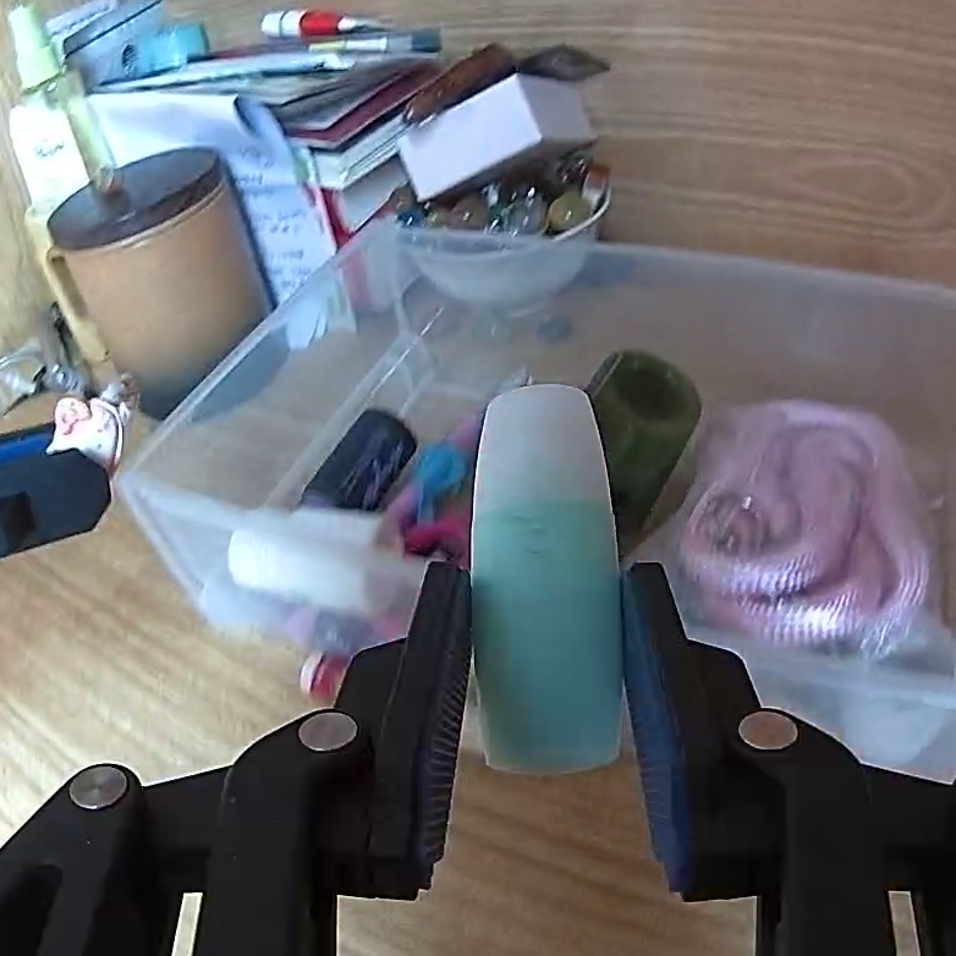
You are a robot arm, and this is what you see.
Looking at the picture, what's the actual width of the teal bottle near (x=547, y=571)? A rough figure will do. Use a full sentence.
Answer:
The estimated width of the teal bottle near (x=547, y=571) is 23 millimeters.
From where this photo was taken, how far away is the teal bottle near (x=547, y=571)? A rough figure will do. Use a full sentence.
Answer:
Measured from the camera, the teal bottle near (x=547, y=571) is 115 millimeters away.
